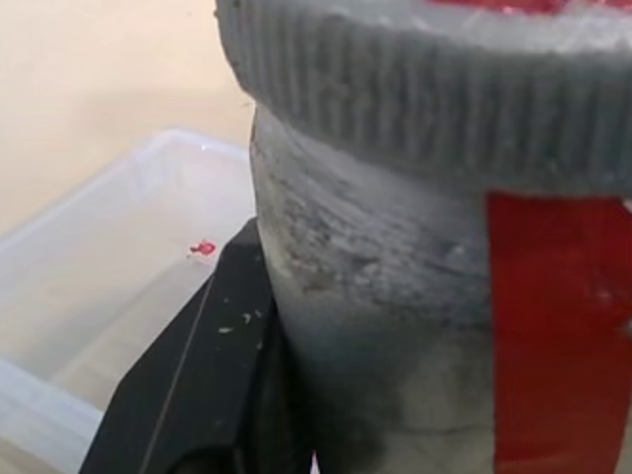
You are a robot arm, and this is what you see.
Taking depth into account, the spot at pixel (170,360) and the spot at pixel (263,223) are 1.4 cm apart.
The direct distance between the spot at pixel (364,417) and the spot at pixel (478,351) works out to 1.5 cm.
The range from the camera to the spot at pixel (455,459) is 6.2 cm.
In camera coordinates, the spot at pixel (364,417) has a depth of 6.5 cm.
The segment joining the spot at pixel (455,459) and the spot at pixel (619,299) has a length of 2.0 cm.
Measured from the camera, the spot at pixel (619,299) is 5.2 cm away.
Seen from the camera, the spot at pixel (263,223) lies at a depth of 6.6 cm.
